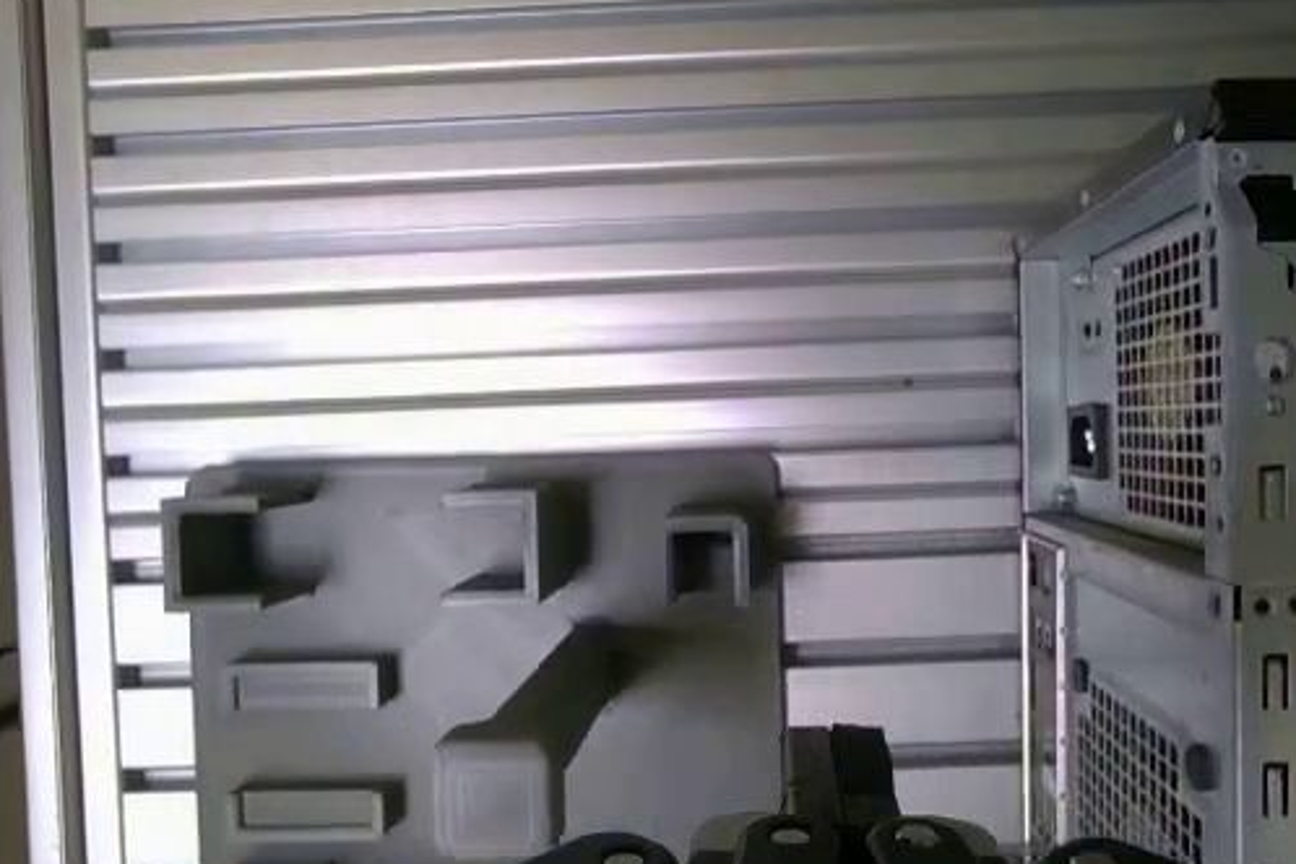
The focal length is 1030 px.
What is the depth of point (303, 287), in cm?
38.0
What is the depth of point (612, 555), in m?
0.373
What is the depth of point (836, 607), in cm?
37.8
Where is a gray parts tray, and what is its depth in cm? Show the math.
Pixel: (467, 667)
Endpoints: (197, 705), (778, 630)
Size in the image = sqrt((778 - 197)^2 + (705 - 630)^2) = 586 px
True size ≈ 21.6 cm
Depth = focal length * true size / size in the image = 1030 * 21.6 / 586 = 38.0 cm
